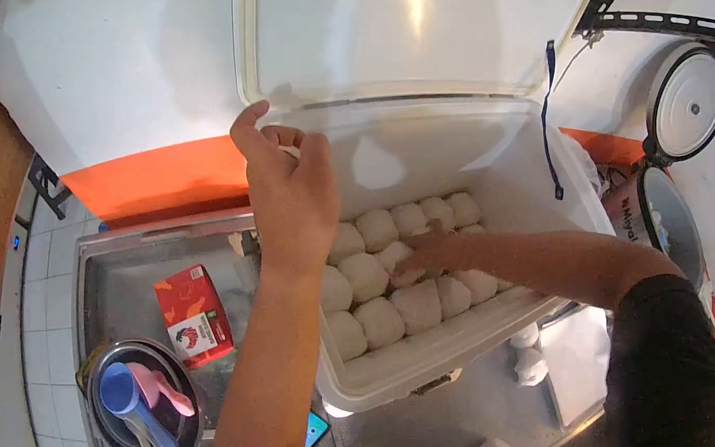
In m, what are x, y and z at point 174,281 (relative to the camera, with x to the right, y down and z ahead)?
(-0.343, 0.103, 0.524)

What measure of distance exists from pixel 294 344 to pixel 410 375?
4.41 inches

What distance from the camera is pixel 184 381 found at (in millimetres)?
439

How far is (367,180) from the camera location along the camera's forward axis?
52.1 centimetres

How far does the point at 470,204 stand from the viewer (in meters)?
0.676

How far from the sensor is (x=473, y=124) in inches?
18.93

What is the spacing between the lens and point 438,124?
1.506ft

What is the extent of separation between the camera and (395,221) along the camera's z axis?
0.631 meters

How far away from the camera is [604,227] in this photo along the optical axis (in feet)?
1.334

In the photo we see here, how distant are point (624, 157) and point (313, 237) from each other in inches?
53.38

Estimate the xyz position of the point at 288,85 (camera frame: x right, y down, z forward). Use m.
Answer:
(-0.077, -0.153, 0.328)

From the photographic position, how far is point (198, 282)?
0.533 m

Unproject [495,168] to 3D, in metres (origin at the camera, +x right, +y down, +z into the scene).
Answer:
(0.279, -0.114, 0.604)

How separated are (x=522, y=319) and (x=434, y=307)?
0.212m

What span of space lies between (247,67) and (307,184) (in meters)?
0.165

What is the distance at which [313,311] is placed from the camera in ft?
0.763
